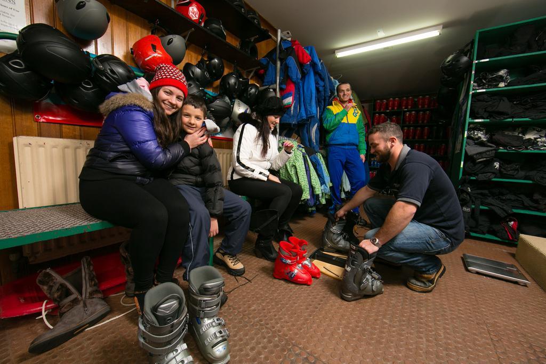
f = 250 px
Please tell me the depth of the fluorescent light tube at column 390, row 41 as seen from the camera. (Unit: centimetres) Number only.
295.2
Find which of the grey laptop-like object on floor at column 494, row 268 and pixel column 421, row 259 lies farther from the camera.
grey laptop-like object on floor at column 494, row 268
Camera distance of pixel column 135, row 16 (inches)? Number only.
62.0
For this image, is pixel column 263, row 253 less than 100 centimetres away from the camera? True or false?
False
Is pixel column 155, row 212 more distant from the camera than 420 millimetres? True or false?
True
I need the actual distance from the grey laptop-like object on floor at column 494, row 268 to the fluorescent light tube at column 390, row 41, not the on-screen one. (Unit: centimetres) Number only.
257.2
